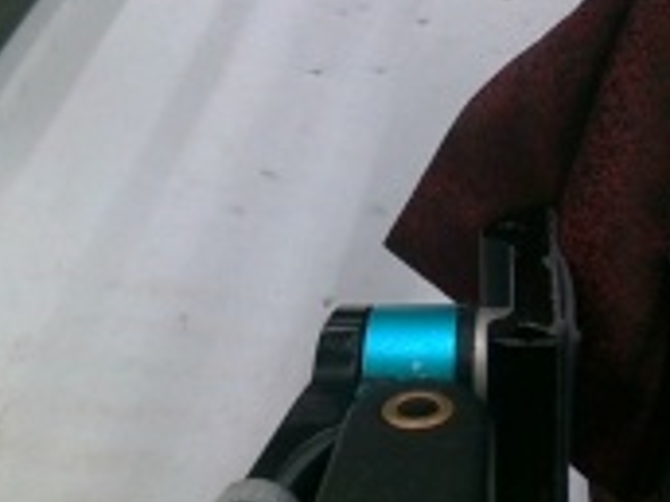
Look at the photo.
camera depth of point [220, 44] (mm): 275
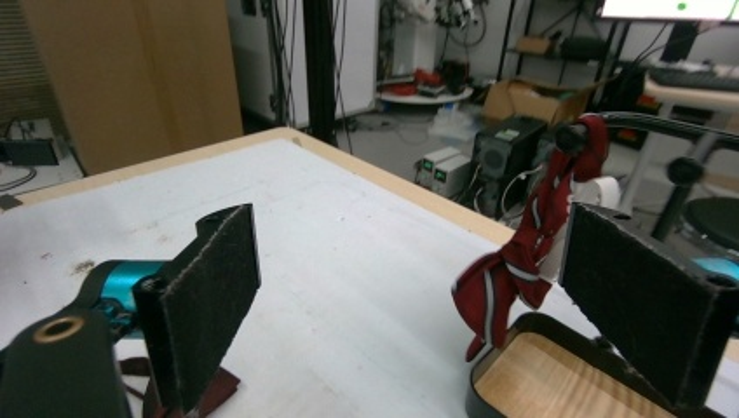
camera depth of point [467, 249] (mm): 406
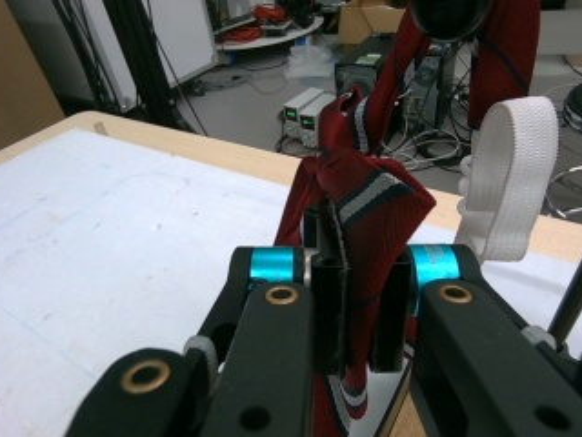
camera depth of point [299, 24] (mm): 2611
